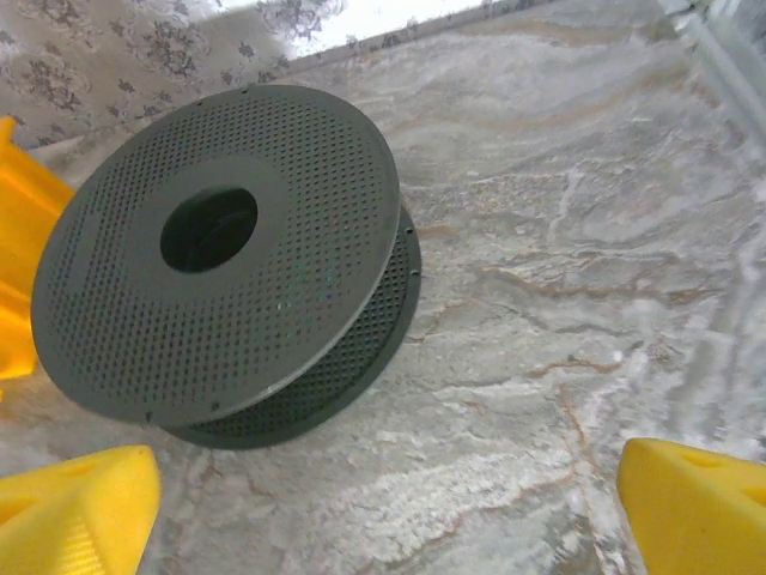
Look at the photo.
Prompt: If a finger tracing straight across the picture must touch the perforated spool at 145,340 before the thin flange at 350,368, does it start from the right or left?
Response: left

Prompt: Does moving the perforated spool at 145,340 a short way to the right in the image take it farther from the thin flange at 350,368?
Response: no

